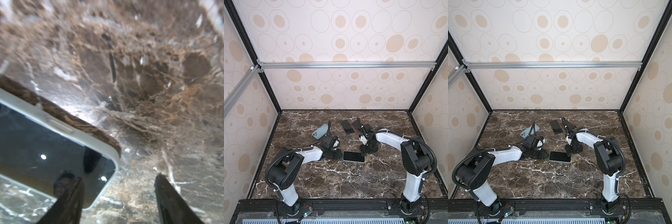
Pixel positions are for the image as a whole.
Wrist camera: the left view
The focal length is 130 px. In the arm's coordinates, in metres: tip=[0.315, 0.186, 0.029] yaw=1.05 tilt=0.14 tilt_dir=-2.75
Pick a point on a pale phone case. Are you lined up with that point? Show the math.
Pale phone case: at (22, 108)
Where the gripper would land: (120, 167)
Offset right in the picture: about -0.065 m
Offset up in the picture: about 0.051 m
Picture right, in the arm's axes = (cos(yaw), sin(yaw)) = (cos(1.05), sin(1.05)) = (0.498, 0.867)
Picture up, in the arm's axes = (-sin(yaw), cos(yaw)) = (-0.867, 0.498)
Move = offset right * picture right + offset up * picture up = -0.065 * (0.498, 0.867) + 0.051 * (-0.867, 0.498) = (-0.077, -0.031) m
New position = tip + move = (0.315, 0.186) + (-0.077, -0.031) = (0.238, 0.155) m
Distance to move = sqrt((-0.077)^2 + (-0.031)^2) = 0.083 m
Lined up (within 0.02 m)? 0.083 >= 0.02, so no
